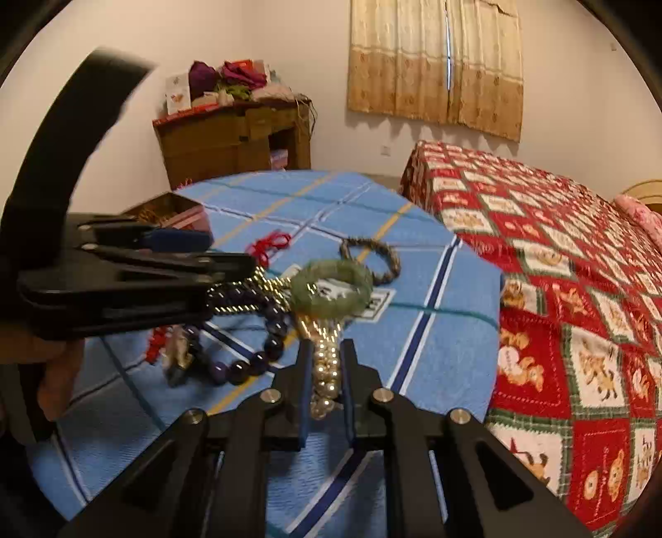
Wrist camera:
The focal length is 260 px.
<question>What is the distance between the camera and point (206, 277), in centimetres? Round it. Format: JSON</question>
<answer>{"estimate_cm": 10}</answer>
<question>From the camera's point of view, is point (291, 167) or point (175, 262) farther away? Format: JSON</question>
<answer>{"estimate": "point (291, 167)"}</answer>
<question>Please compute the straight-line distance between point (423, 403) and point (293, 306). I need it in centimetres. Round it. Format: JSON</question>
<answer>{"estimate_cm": 11}</answer>
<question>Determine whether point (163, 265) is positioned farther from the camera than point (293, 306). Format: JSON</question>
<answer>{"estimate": false}</answer>
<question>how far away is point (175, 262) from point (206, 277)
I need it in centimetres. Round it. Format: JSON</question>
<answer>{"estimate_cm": 2}</answer>
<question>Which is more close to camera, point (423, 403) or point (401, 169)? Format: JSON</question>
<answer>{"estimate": "point (423, 403)"}</answer>
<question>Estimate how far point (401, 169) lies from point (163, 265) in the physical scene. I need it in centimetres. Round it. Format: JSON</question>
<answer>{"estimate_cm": 229}</answer>
